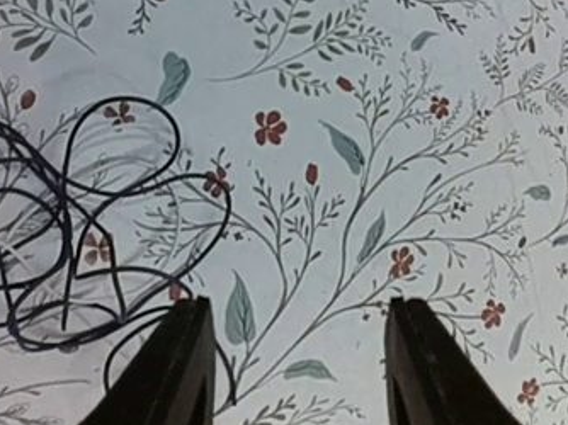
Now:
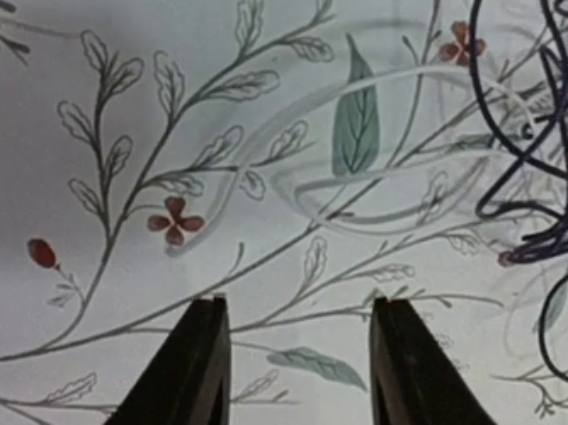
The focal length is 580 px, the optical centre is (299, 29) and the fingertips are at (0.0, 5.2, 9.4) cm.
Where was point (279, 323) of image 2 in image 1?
out of view
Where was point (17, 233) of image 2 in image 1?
out of view
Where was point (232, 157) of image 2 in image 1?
out of view
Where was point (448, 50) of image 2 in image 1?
out of view
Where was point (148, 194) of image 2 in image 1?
out of view
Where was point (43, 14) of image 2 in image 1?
out of view
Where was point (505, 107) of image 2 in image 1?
out of view
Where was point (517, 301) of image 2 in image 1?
[103, 374]
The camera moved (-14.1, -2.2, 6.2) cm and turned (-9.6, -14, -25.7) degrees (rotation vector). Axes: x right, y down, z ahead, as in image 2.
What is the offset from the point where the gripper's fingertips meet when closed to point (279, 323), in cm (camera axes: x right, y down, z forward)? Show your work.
Match in image 1: out of view, so can't triangulate
Estimated depth ≈ 13.8 cm
Right of the camera ≈ -0.5 cm
Down from the camera ≈ 7.7 cm
From the fingertips = (right, down, depth) − fingertips = (-0.5, 7.7, 13.8) − (0.0, 5.2, 9.4) = (-0.5, 2.5, 4.4) cm
Between the fingers? no
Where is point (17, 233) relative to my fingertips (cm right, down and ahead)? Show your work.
Match in image 1: out of view, so can't triangulate
Estimated depth ≈ 11.8 cm
Right of the camera ≈ -6.5 cm
Down from the camera ≈ 4.7 cm
From the fingertips = (right, down, depth) − fingertips = (-6.5, 4.7, 11.8) − (0.0, 5.2, 9.4) = (-6.5, -0.5, 2.4) cm
Between the fingers? no
